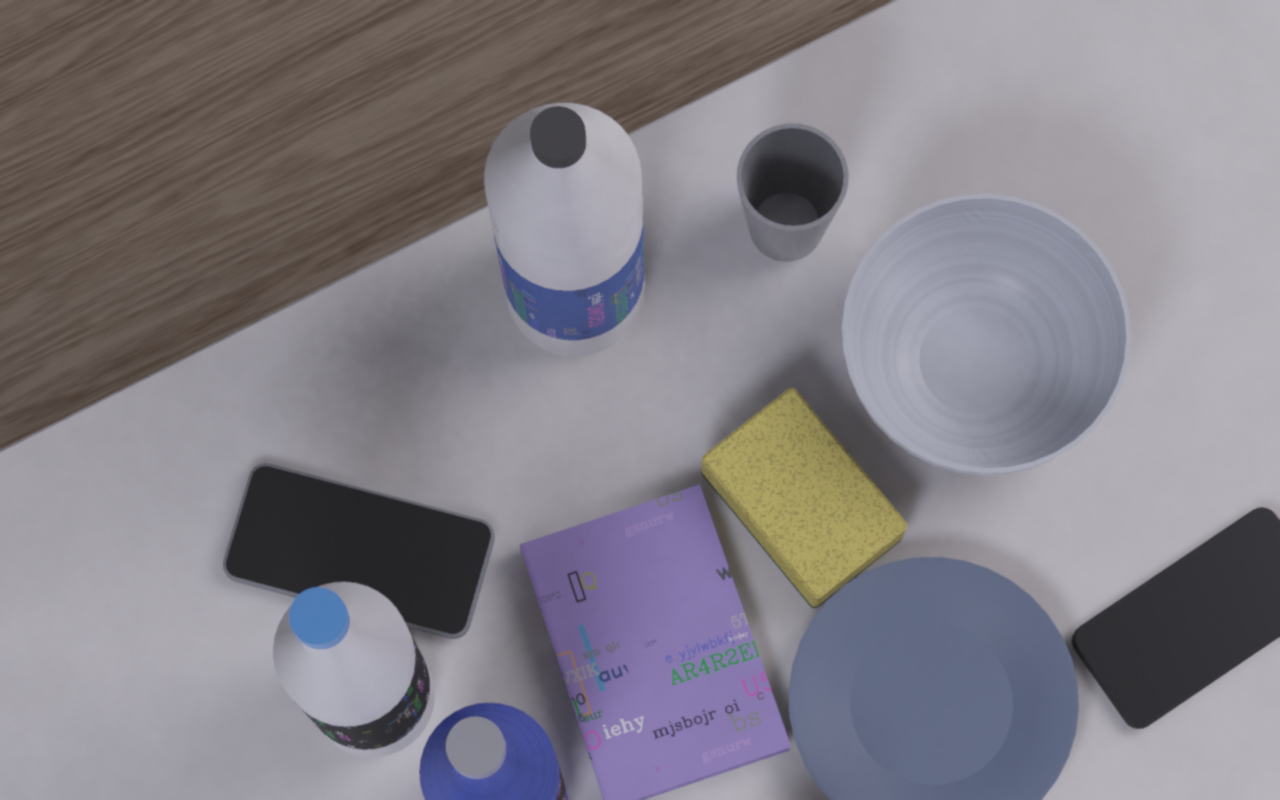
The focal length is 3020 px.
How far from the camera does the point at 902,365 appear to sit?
1.89 m

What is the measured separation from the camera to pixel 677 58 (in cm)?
283.6

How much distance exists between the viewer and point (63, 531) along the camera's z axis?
1880 millimetres

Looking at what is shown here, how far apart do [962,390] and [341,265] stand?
3.370 ft

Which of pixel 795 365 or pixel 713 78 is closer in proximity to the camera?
pixel 795 365

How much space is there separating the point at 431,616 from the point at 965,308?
0.39m

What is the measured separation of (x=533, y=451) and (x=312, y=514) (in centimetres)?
14.3

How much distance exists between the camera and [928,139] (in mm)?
1934

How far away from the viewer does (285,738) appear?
6.064 ft

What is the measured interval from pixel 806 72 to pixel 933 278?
0.16m

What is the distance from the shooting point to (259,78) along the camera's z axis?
2.83 metres

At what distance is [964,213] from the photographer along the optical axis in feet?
6.12

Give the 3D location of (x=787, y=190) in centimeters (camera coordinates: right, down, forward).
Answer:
(9.4, -13.3, 191.8)

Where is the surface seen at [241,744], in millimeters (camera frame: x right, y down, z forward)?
(-244, 211, 1848)

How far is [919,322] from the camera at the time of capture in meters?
1.90

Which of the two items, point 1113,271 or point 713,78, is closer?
point 1113,271
